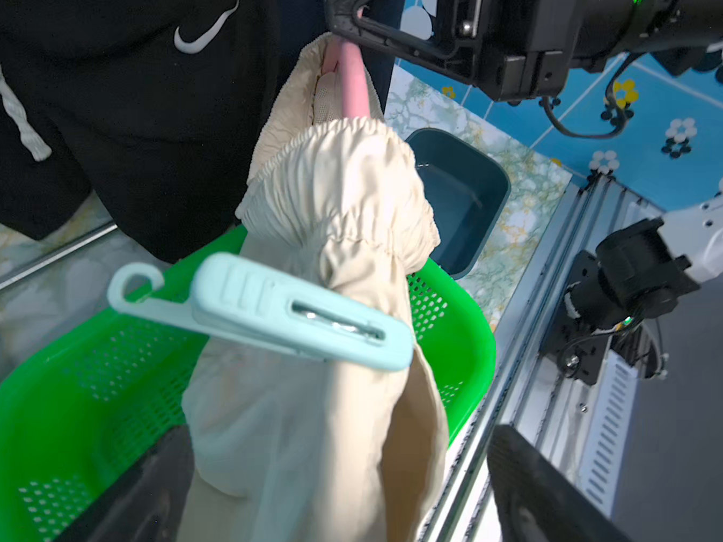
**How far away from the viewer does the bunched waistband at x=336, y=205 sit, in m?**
about 0.109 m

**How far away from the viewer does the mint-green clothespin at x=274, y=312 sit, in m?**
about 0.086 m

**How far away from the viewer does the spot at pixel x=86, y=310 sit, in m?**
about 0.375 m

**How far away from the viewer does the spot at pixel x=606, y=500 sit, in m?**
about 0.421 m

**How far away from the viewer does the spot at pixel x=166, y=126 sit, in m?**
about 0.302 m

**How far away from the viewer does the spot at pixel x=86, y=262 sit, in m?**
about 0.397 m

